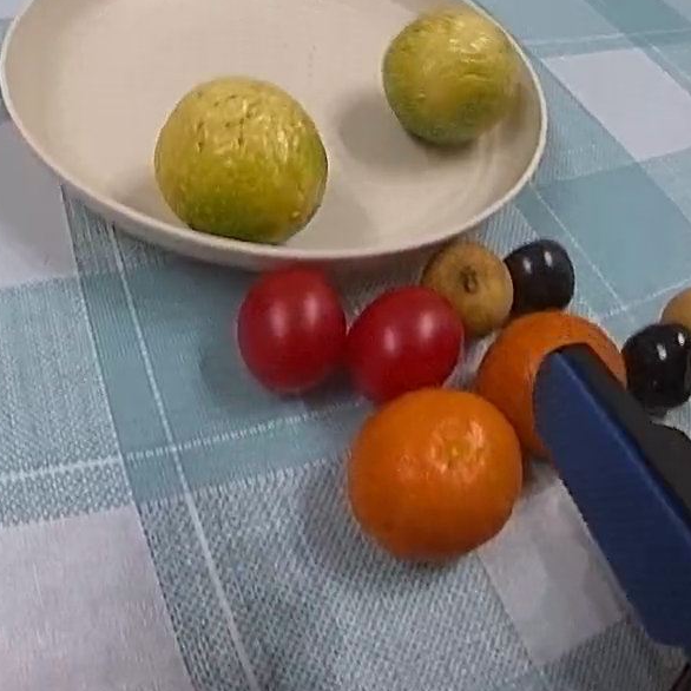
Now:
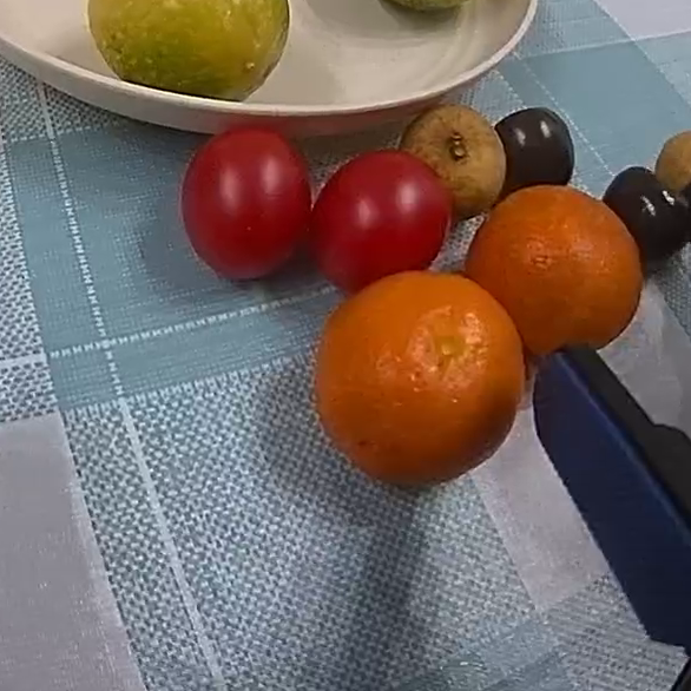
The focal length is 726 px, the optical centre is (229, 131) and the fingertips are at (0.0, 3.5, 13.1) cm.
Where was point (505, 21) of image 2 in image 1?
[518, 154]
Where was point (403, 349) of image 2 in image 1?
[420, 452]
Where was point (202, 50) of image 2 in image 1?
[255, 201]
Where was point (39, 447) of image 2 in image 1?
[117, 532]
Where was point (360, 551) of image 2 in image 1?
[384, 615]
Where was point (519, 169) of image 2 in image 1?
[524, 296]
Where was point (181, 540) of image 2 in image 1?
[236, 607]
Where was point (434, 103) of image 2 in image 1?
[452, 241]
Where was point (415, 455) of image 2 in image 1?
[431, 537]
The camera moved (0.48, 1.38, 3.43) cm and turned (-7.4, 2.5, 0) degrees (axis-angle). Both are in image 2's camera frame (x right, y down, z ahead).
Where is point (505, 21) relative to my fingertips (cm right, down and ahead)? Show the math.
In image 1: (518, 154)
Lens distortion: too large to triangulate
Estimated depth ≈ 23.6 cm
Right of the camera ≈ 9.5 cm
Down from the camera ≈ -3.8 cm
From the fingertips = (right, down, depth) - fingertips = (9.5, -3.8, 23.6) - (0.0, 3.5, 13.1) = (9.5, -7.3, 10.5) cm
If I closed now, would that point be between the fingertips? no
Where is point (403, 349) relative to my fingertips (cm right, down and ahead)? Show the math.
In image 1: (420, 452)
Lens distortion: too large to triangulate
Estimated depth ≈ 13.3 cm
Right of the camera ≈ 3.4 cm
Down from the camera ≈ 4.2 cm
From the fingertips = (right, down, depth) - fingertips = (3.4, 4.2, 13.3) - (0.0, 3.5, 13.1) = (3.4, 0.7, 0.2) cm
If I closed now, would that point be between the fingertips? maybe
